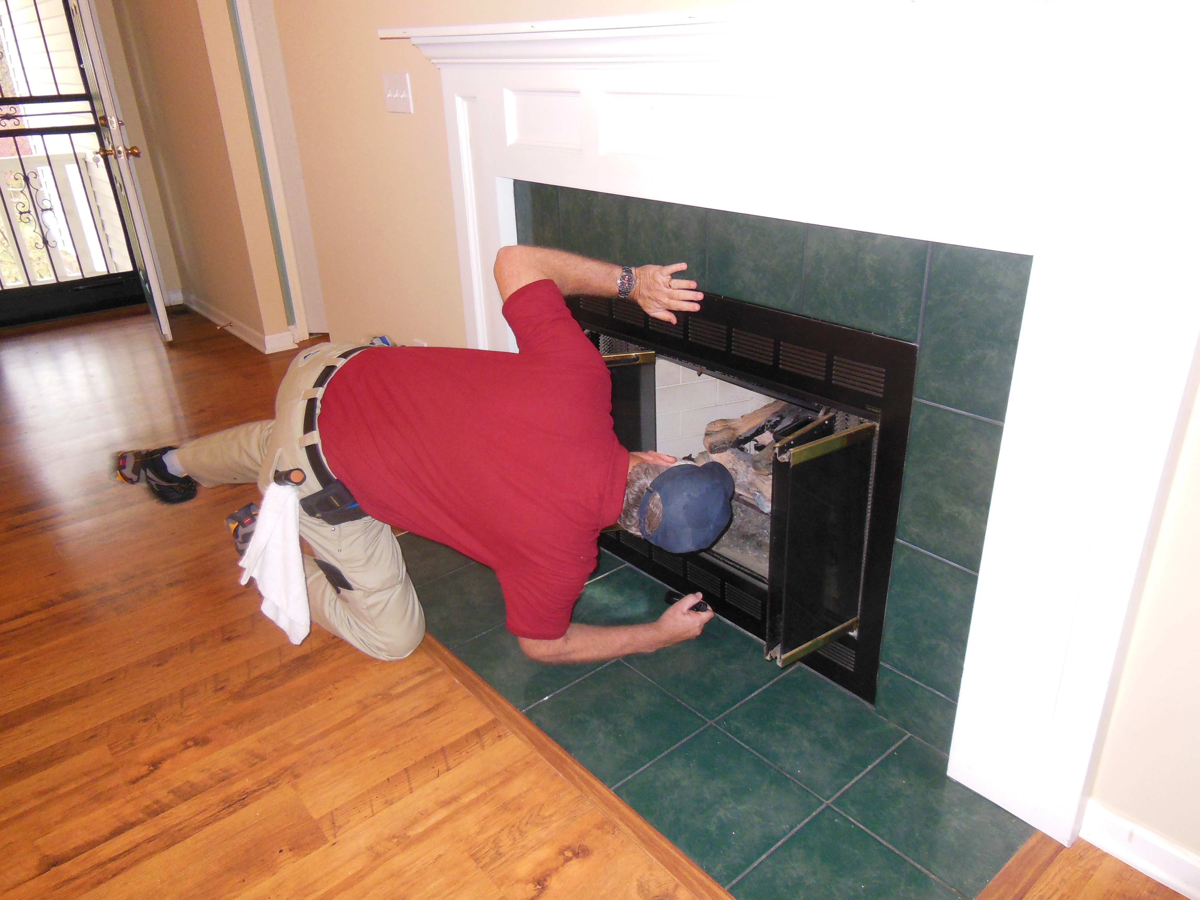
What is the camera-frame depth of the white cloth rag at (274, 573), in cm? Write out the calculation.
Opposite edges: (275, 483), (290, 641)
Real size across the view ≈ 36.9 cm
Size in the image = √((290 - 275)² + (641 - 483)²) = 159 px
Focal length ≈ 870 px
Distance from the camera = focal length · real size / size in the image = 870 · 36.9 / 159 = 201.9 cm
